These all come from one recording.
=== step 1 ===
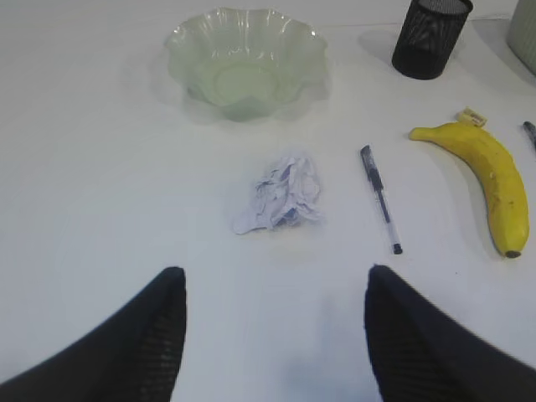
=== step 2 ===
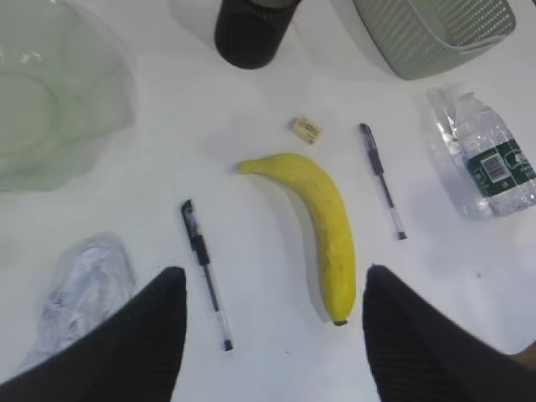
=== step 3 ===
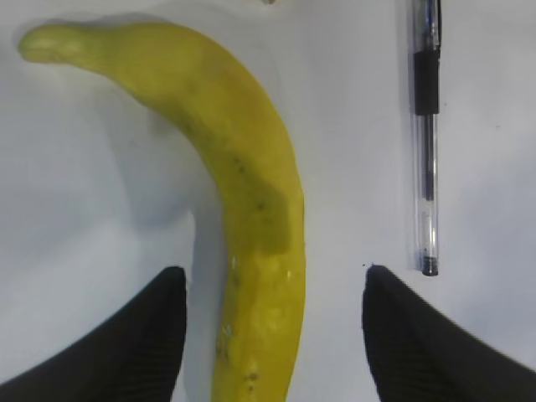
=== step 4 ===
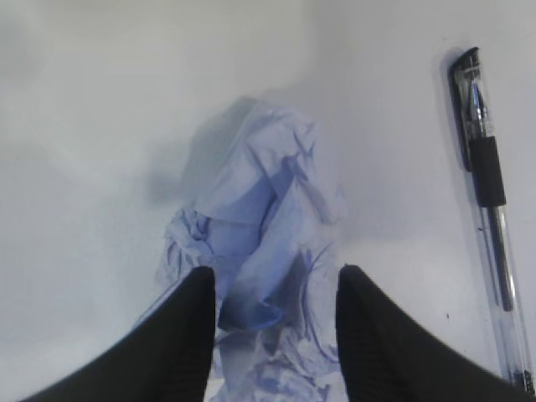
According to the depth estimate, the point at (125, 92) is 0.17m from the camera.
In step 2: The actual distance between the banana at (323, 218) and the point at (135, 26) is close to 0.32m.
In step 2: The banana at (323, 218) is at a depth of 0.43m.
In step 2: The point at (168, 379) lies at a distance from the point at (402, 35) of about 0.50m.
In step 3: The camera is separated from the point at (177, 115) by 0.15m.
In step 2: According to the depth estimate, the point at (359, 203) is 0.49m from the camera.
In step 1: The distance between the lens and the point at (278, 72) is 0.60m.
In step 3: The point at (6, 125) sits 0.16m from the camera.
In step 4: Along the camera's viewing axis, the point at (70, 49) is 0.17m out.
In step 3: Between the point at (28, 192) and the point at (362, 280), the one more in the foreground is the point at (28, 192).
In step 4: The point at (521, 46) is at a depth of 0.19m.
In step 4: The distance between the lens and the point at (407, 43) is 0.18m.
